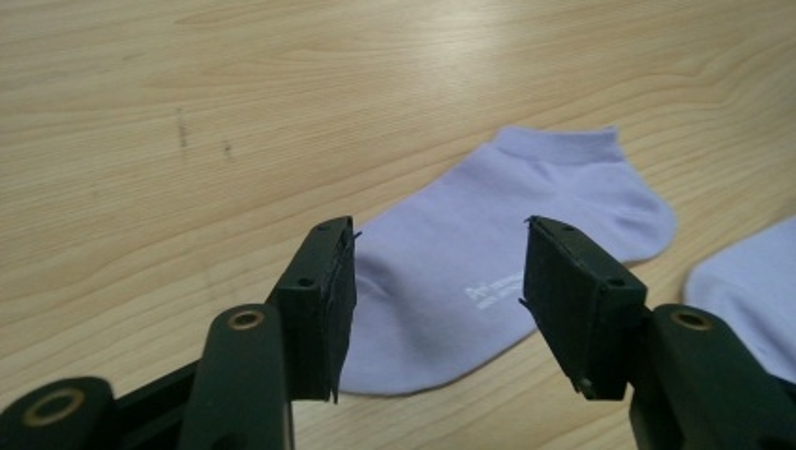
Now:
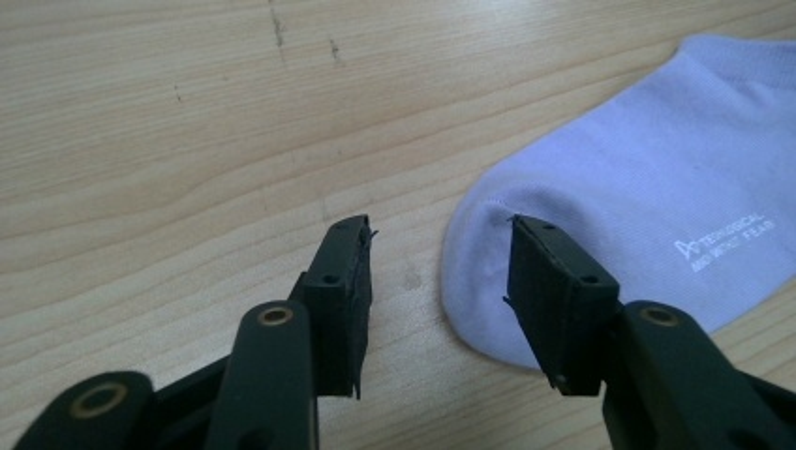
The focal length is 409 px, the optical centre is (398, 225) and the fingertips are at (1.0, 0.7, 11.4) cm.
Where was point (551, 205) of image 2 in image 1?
[370, 267]
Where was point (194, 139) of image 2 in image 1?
[105, 227]
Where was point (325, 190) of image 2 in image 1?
[210, 263]
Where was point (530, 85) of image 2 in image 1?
[380, 169]
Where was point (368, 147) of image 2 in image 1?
[248, 226]
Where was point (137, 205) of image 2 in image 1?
[53, 283]
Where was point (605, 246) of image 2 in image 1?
[409, 295]
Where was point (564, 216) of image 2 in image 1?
[379, 274]
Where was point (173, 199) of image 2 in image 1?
[84, 277]
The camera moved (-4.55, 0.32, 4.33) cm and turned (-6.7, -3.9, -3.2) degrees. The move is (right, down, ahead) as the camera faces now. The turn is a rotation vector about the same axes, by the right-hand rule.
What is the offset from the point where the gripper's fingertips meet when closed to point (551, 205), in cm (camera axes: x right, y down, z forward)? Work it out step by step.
In image 1: (370, 267)
Lens distortion: small
Corrected for the turn = (370, 267) rotated by (6.7, 3.9, 3.2) degrees = (397, 218)
Disparity in x = 397 - 551 = -154 px
Pixels from centre = 397 - 398 = -1 px
Depth = (focal length * move right - pixels from centre * move ahead) / disparity = (409 * (-4.55) - (-1) * 4.33) / (-154) = (-1860.95 - (-4.33)) / (-154) = -1856.62 / (-154) = 12.1 cm
Right of the camera = (x - centre x) * depth / focal length = (551 - 398) * 12.1 / 409 = 4.5 cm
Down from the camera = (y - centre y) * depth / focal length = (205 - 225) * 12.1 / 409 = -0.6 cm
Offset = (right, down, depth) - fingertips = (4.5, -0.6, 12.1) - (1.0, 0.7, 11.4) = (3.5, -1.3, 0.7) cm
If I closed now, would that point be between the fingertips? maybe
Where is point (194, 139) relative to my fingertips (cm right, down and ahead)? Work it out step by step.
In image 1: (105, 227)
Lens distortion: small
Corrected for the turn = (105, 227) rotated by (6.7, 3.9, 3.2) degrees = (145, 165)
Disparity in x = 145 - 194 = -49 px
Pixels from centre = 145 - 398 = -253 px
Depth = (focal length * move right - pixels from centre * move ahead) / disparity = (409 * (-4.55) - (-253) * 4.33) / (-49) = (-1860.95 - (-1095.49)) / (-49) = -765.46 / (-49) = 15.6 cm
Right of the camera = (x - centre x) * depth / focal length = (194 - 398) * 15.6 / 409 = -7.8 cm
Down from the camera = (y - centre y) * depth / focal length = (139 - 225) * 15.6 / 409 = -3.3 cm
Offset = (right, down, depth) - fingertips = (-7.8, -3.3, 15.6) - (1.0, 0.7, 11.4) = (-8.8, -4.0, 4.2) cm
If I closed now, would that point be between the fingertips? no
